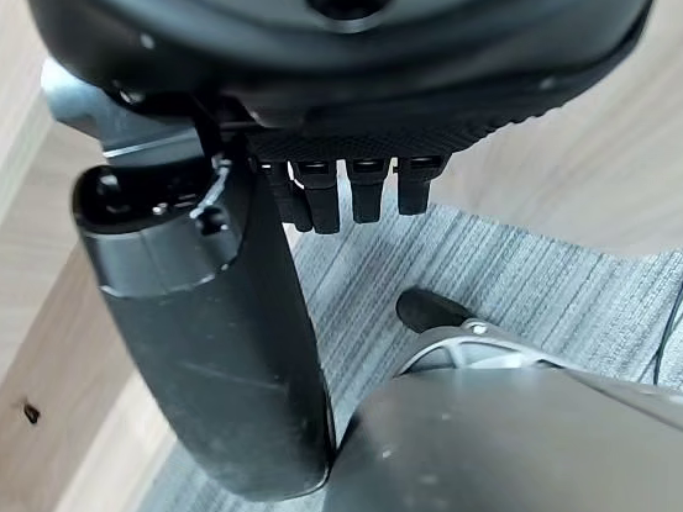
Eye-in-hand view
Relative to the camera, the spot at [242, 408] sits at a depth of 8.3cm.
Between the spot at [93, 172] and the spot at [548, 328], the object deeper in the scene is the spot at [548, 328].
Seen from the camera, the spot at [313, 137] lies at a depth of 7.1cm.
